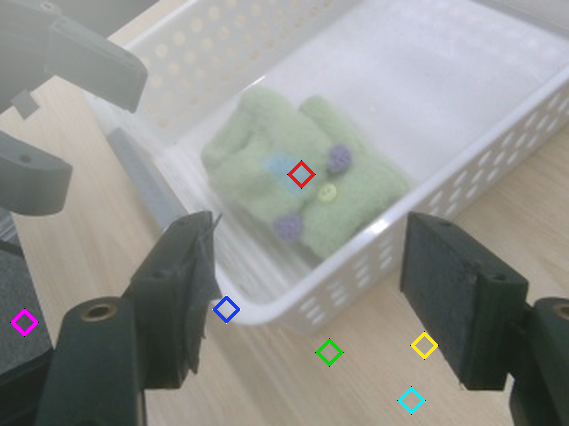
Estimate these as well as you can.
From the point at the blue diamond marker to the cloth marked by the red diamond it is 0.089 metres.
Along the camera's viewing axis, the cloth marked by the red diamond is 0.205 metres out.
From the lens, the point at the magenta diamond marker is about 1.088 metres away.
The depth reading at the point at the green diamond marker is 0.206 metres.
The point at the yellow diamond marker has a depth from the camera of 0.196 metres.
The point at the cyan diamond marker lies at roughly 0.186 metres from the camera.
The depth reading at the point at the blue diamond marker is 0.143 metres.
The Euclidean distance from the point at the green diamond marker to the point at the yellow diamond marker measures 0.048 metres.
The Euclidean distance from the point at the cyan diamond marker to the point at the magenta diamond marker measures 1.238 metres.
